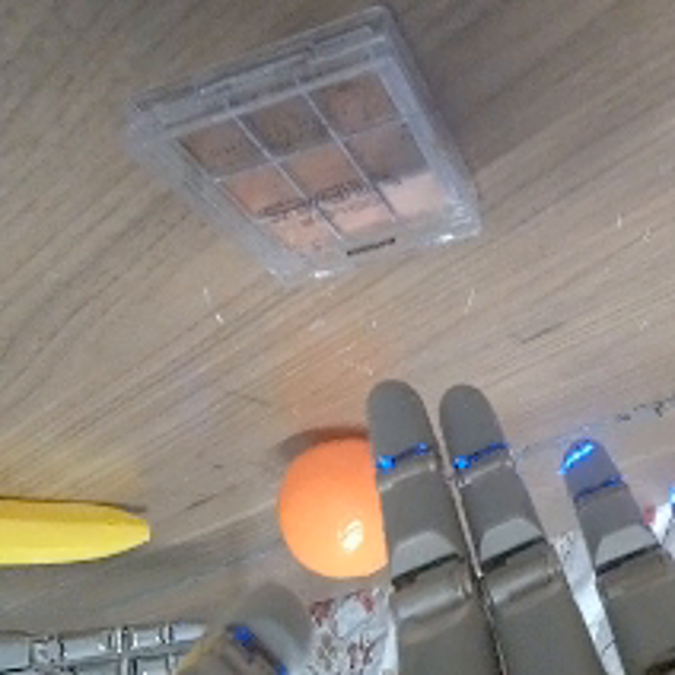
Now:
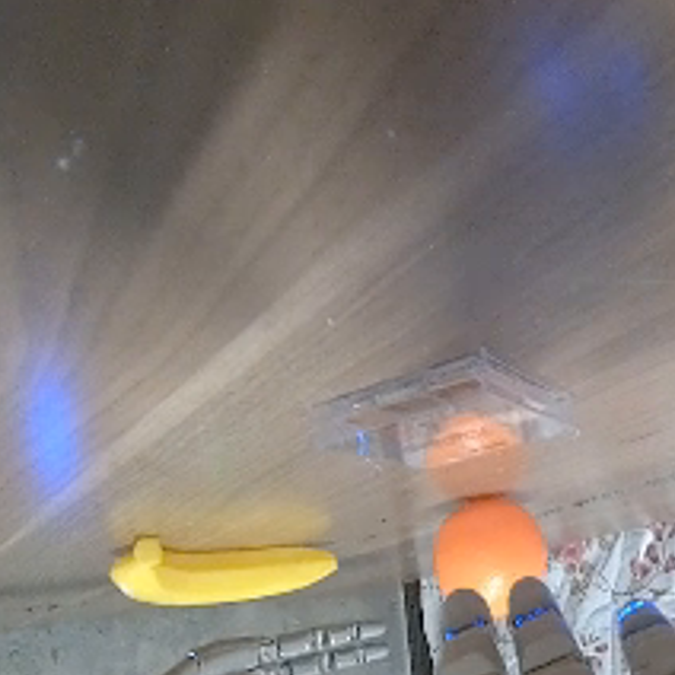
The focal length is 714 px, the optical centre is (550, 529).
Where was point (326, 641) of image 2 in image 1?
[127, 642]
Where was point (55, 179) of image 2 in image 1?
out of view
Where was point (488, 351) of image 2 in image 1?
[388, 16]
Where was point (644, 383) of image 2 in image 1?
[564, 190]
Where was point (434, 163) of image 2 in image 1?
out of view
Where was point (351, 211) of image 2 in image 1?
out of view
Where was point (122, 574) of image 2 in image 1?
out of view
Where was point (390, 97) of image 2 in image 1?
out of view
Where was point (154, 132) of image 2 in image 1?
out of view
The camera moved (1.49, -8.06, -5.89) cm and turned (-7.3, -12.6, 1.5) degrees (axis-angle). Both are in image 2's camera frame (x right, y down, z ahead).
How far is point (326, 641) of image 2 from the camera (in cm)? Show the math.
In image 1: (127, 642)
Lens distortion: small, but non-square pixels can throw off triangulation
Estimated depth ≈ 64.1 cm
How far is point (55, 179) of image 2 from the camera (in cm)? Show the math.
In image 1: out of view, so can't triangulate
Estimated depth ≈ 11.5 cm
